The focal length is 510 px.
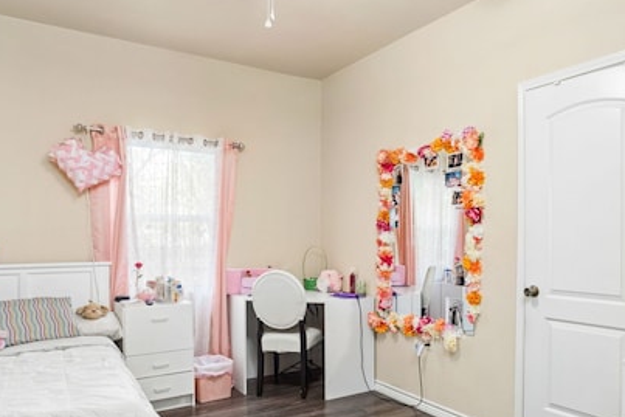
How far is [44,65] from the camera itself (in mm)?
4095

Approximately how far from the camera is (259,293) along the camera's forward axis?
3944mm

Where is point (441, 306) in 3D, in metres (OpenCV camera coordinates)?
(0.92, 0.70, 3.49)

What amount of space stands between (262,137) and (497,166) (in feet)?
7.96

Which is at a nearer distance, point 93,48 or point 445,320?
point 445,320

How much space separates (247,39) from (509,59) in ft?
6.80

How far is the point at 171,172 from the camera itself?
14.4ft

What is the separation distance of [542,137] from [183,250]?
9.73 ft

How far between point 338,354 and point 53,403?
2.23m

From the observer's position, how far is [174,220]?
14.4 ft

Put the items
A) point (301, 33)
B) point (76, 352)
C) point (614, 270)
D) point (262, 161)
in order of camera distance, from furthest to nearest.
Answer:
1. point (262, 161)
2. point (301, 33)
3. point (76, 352)
4. point (614, 270)

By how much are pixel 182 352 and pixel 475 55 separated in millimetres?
2965

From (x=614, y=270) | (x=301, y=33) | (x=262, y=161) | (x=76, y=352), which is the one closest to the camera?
(x=614, y=270)

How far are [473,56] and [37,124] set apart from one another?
3.16 m

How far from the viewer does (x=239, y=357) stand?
425cm

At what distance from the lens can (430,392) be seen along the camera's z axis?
349 cm

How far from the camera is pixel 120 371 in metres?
2.73

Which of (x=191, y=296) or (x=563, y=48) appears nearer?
(x=563, y=48)

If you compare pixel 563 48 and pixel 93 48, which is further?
pixel 93 48

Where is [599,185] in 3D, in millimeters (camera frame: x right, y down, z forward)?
(1480, -124, 2456)

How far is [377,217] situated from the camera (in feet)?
13.5

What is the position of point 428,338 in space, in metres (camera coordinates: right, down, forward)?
(0.84, 0.94, 3.52)

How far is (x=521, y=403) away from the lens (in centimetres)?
277
